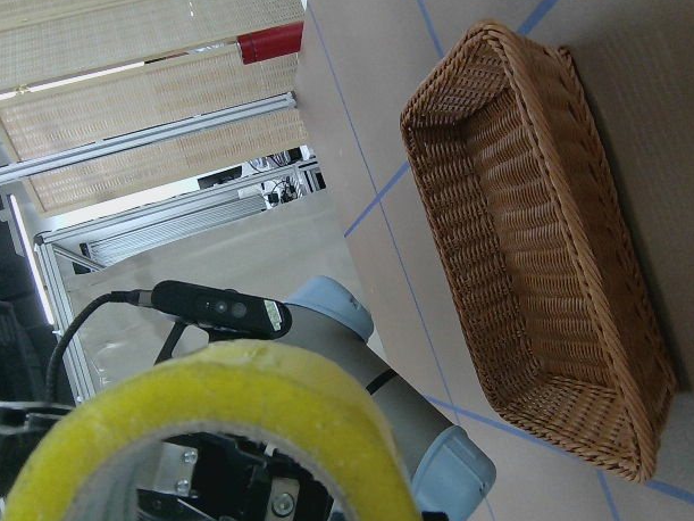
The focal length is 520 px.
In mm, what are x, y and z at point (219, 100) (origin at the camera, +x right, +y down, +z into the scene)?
(-442, -555, 1812)

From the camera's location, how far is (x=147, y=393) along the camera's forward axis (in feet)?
0.351

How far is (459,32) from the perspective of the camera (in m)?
0.524

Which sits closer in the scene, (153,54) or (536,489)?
(536,489)

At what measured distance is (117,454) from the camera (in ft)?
0.347

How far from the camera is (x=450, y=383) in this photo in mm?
896

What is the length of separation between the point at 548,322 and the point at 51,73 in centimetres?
179.8

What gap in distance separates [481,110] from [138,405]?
0.473 meters

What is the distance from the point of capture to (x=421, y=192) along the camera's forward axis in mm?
572

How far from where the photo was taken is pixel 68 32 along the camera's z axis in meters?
1.774

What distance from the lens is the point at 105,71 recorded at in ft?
5.777

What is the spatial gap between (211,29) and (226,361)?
6.449ft

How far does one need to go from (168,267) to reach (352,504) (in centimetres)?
187.0

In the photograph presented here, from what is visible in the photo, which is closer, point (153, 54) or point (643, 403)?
point (643, 403)

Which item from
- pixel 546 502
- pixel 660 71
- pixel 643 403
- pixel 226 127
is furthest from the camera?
pixel 226 127

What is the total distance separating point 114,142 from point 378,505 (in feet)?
4.444

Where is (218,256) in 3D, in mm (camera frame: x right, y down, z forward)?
(-462, -14, 1885)

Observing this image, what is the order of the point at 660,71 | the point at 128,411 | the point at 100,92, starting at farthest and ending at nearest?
the point at 100,92 > the point at 660,71 > the point at 128,411

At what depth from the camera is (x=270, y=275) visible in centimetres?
189.1

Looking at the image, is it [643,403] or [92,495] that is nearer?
[92,495]

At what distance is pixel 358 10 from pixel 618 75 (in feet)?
1.650

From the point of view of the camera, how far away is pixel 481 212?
1.833ft

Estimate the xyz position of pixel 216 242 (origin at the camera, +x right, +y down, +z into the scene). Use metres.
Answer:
(-0.473, -0.064, 1.896)
